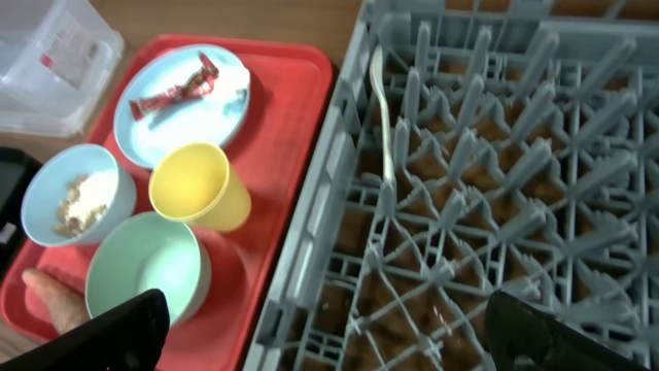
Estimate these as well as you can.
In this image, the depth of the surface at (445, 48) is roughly 15.1in.
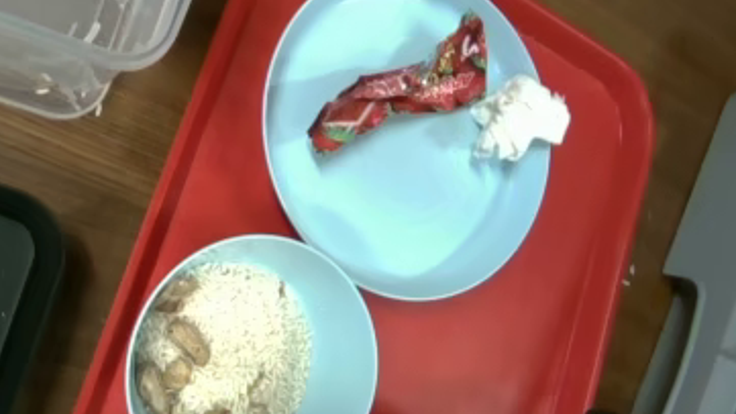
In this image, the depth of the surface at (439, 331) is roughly 15.6in.
